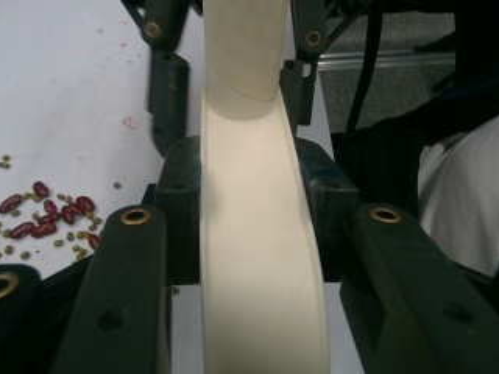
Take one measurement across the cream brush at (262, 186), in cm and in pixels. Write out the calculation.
True span ≈ 2.6 cm
Edges: (202, 188), (303, 185)
Span in the image = sqrt((303 - 202)^2 + (188 - 185)^2) = 101 px
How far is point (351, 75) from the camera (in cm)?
104.3
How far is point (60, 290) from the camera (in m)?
0.07
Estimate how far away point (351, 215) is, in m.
0.08
